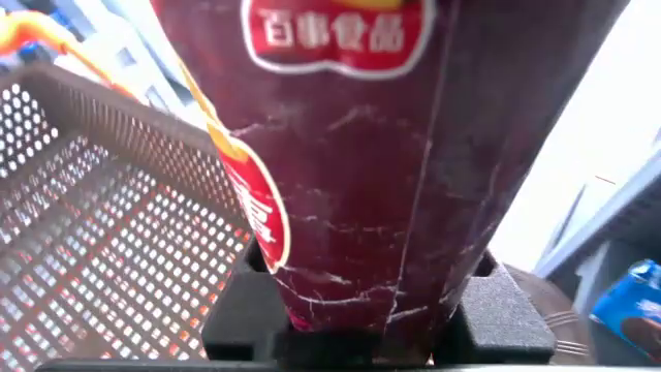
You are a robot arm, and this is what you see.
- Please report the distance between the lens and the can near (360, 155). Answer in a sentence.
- Along the camera's viewing axis, the can near (360, 155) is 0.041 m out.
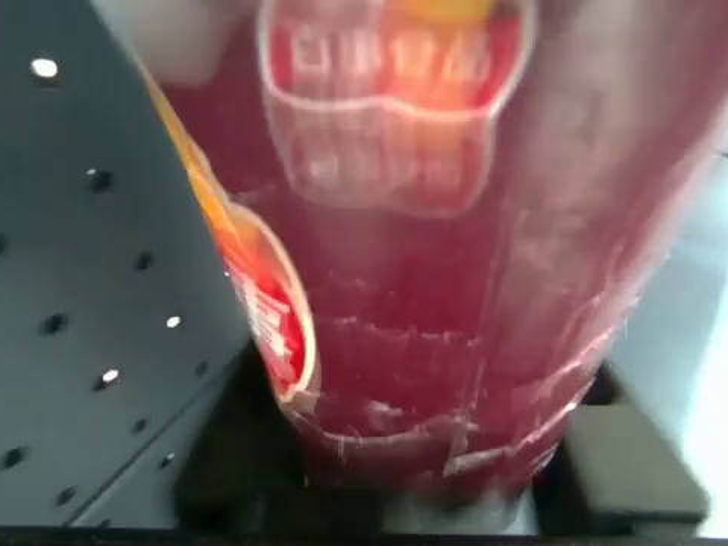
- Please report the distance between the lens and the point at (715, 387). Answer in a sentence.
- Along the camera's viewing axis, the point at (715, 387) is 0.247 m out.
